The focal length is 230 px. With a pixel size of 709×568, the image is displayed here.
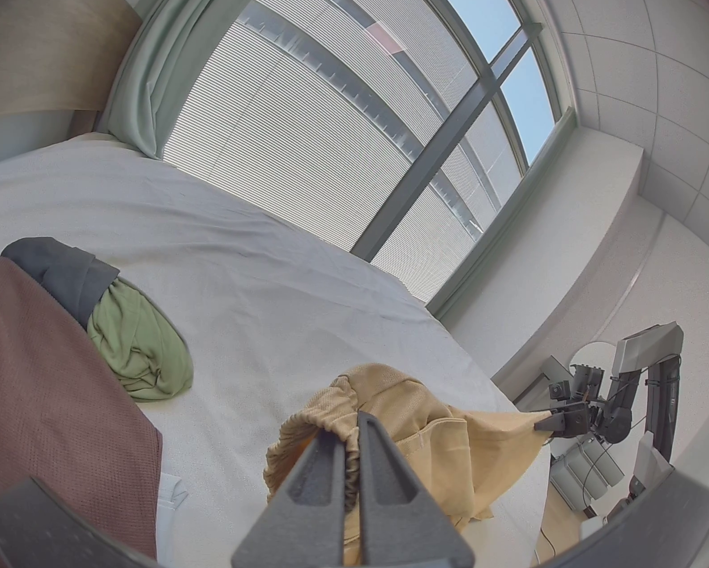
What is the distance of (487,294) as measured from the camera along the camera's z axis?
1972 millimetres

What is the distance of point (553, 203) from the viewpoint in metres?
1.715

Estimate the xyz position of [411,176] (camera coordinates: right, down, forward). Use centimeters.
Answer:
(38.1, -71.4, 145.3)

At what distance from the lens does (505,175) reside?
180.8 cm

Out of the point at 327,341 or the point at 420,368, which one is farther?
the point at 420,368

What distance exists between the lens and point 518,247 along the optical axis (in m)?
1.879

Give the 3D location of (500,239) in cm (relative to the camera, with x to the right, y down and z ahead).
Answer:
(136.7, -42.4, 196.4)

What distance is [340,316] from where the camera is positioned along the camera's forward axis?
0.593 metres

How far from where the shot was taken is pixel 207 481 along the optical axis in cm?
13.8

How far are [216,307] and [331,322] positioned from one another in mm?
268

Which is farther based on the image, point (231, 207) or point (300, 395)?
point (231, 207)

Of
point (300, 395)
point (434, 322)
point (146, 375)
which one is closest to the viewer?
point (146, 375)

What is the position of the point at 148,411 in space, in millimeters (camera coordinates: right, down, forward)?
(-192, 118, 150)

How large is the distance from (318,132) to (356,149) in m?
0.249

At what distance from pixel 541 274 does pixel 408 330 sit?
167.7cm

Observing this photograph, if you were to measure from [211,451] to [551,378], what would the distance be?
8.419 ft

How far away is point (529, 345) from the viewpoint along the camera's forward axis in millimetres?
1795

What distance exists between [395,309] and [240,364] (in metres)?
0.775

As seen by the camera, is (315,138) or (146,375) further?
(315,138)

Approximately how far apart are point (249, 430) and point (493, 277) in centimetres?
226.0

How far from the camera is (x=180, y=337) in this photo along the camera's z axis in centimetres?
21.8

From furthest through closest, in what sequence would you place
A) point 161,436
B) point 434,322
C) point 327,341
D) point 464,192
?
1. point 464,192
2. point 434,322
3. point 327,341
4. point 161,436

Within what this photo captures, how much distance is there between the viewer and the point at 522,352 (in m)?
1.824
